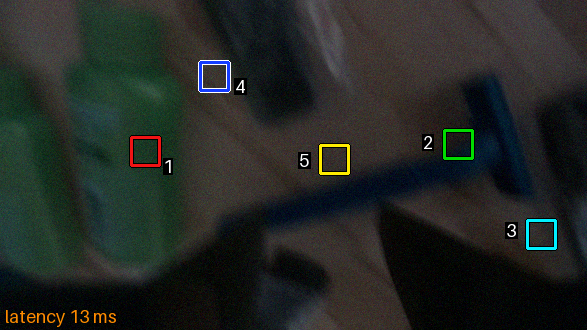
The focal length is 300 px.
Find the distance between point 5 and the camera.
It's roughly 0.11 m from the lens.
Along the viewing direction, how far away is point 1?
It's 0.09 m away.
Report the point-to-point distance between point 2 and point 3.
Just about 0.04 m.
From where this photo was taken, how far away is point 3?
Maybe 0.10 m.
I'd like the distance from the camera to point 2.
Approximately 0.10 m.
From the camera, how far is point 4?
Roughly 0.11 m from the viewpoint.
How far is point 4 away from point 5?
It's about 0.05 m.
